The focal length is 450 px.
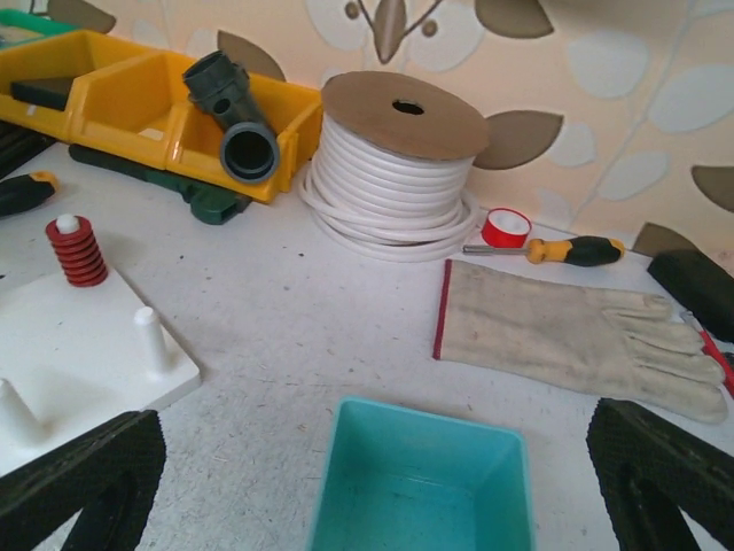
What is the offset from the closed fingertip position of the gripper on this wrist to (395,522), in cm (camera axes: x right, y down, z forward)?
(1.8, 11.9, 17.4)

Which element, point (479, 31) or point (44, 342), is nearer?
point (44, 342)

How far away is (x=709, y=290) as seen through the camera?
0.443 metres

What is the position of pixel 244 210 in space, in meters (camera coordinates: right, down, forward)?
(-0.128, -0.068, 0.478)

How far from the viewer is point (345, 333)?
37.5 cm

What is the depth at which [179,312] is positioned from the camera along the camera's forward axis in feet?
1.190

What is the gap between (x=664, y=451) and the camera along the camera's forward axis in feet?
0.229

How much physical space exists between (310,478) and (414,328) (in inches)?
6.15

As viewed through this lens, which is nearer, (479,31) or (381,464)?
(381,464)

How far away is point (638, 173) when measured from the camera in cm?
50.0

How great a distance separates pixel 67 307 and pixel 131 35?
414 millimetres

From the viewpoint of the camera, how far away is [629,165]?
0.497m

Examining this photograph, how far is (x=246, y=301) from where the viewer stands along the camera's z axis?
0.384 metres

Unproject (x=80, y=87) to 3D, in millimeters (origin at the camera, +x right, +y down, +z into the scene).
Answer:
(-303, -199, 472)

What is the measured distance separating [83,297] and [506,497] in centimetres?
33.6

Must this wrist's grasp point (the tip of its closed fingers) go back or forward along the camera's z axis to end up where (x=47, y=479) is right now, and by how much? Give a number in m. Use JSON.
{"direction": "back", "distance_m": 0.031}

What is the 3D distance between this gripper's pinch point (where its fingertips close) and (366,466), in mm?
213

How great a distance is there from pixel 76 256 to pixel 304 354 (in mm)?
188

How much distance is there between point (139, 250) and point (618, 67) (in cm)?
50.2

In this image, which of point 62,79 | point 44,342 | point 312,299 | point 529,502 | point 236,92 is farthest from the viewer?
point 62,79

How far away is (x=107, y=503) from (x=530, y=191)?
1.806 feet

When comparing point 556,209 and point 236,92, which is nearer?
point 236,92

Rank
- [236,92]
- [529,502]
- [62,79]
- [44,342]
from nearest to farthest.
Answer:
[529,502], [44,342], [236,92], [62,79]

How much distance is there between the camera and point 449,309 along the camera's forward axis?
0.388 m

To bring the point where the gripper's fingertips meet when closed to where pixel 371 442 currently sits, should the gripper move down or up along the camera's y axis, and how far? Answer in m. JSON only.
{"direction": "down", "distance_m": 0.070}

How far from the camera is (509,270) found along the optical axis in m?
0.467

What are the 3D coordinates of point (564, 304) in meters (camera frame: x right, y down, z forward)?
(0.191, 0.029, 0.421)
